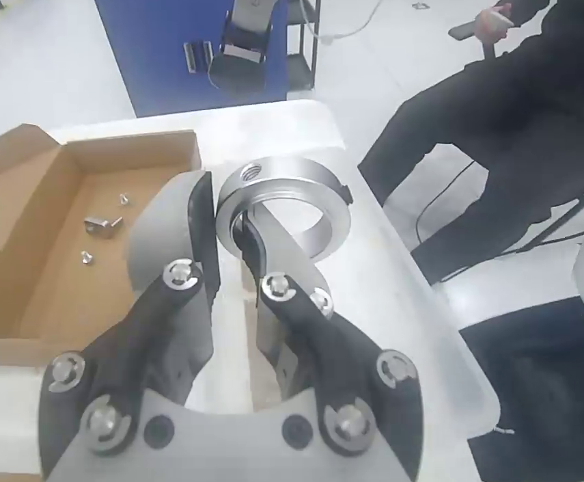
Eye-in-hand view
Check whether the distance from the camera to the point at (151,477) is below 3 cm.
A. No
B. Yes
Answer:
A
The point at (167,82): how much farther than the point at (130,219)?
A. 34.8 cm
B. 69.8 cm
Answer:
B
Need to know the nearer one: the point at (515,107) or the point at (523,275).
A. the point at (515,107)
B. the point at (523,275)
Answer:
A
What's the z-distance of the point at (104,349) from the camera?
A. 7.2 cm
B. 4.2 cm
Answer:
A
If I'm looking through this camera, how far away is the point at (123,383)?
A. 18.6 cm
B. 3.8 cm
C. 10.9 cm
D. 6.4 cm
Answer:
D
how far between the point at (151,477) and the point at (523,275)
A. 137.5 cm
B. 87.5 cm
Answer:
A
